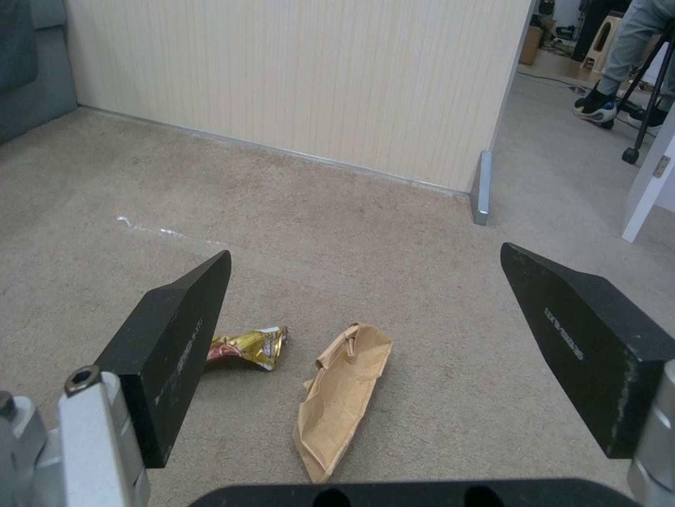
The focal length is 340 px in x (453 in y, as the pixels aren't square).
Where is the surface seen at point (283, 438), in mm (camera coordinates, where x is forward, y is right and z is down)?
(455, -72, 184)

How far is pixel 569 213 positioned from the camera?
3.597 ft

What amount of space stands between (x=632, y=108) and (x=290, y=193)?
2.28m

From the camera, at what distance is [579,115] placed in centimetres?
210.6

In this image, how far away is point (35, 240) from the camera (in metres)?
0.64

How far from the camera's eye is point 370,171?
107.0 cm

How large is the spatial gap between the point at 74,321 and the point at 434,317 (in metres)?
0.62

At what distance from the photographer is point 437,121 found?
3.246ft

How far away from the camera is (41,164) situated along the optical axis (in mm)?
829

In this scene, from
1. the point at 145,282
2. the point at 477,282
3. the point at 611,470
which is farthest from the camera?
the point at 477,282

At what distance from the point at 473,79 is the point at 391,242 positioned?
1.417 feet

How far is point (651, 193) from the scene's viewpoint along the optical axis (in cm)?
96.4

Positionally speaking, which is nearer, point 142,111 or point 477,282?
point 477,282

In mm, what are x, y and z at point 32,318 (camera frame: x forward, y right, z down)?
(524, -473, 75)

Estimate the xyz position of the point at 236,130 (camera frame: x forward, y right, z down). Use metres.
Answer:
(1.068, -0.317, -0.291)

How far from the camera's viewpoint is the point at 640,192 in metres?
1.04

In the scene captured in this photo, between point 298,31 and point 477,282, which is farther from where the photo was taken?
point 298,31

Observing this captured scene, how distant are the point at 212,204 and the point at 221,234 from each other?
0.338ft

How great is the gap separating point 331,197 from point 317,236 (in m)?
0.16

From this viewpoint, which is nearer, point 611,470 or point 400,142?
point 611,470

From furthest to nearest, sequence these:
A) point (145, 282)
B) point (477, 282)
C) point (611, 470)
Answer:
point (477, 282)
point (145, 282)
point (611, 470)

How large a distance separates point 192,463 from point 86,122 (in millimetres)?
968

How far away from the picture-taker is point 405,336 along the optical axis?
2.025ft
